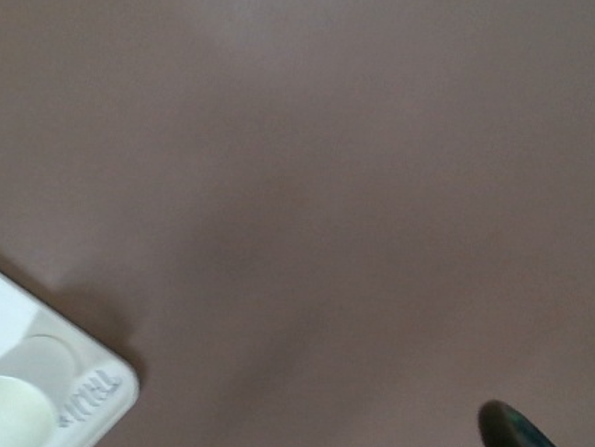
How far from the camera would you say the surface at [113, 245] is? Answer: 45.6 cm
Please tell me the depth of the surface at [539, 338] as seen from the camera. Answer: 49.6 cm
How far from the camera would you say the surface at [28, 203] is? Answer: 44.4 cm
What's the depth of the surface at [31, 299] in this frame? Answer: 46.1 cm
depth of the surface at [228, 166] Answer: 44.1 cm
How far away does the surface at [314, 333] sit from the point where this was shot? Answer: 48.7 cm
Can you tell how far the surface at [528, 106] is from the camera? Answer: 43.5 cm
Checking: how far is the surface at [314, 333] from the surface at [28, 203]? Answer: 26.4 cm
